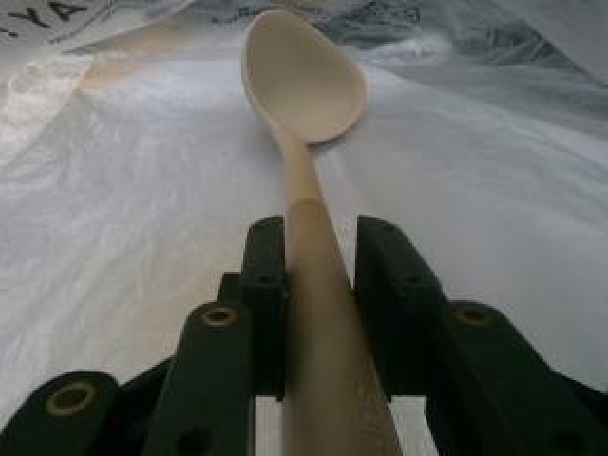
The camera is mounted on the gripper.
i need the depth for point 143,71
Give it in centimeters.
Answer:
Approx. 35.4 centimeters.
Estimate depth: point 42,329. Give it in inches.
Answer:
Approx. 6.5 inches.
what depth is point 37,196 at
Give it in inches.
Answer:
Approx. 9.0 inches.
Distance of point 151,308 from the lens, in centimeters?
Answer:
Approx. 17.5 centimeters.
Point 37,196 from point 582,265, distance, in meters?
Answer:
Approx. 0.286 meters.
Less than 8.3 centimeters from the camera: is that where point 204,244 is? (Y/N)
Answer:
N.
